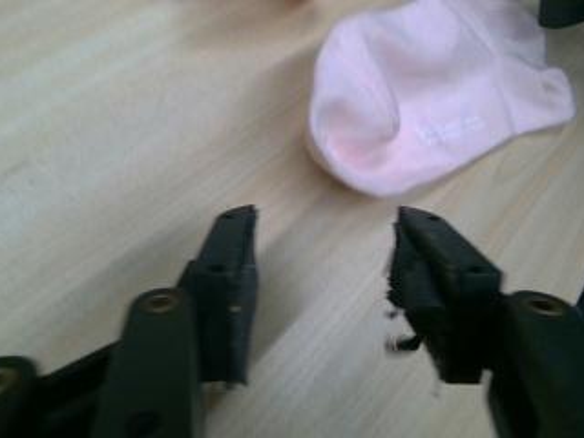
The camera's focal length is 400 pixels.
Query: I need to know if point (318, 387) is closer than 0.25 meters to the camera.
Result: Yep
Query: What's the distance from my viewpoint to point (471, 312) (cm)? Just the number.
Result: 7
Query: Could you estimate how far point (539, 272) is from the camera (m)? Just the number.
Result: 0.18
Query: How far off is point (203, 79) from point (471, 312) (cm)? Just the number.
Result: 12
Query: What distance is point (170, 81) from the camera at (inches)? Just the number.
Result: 5
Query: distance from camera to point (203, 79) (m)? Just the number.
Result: 0.14
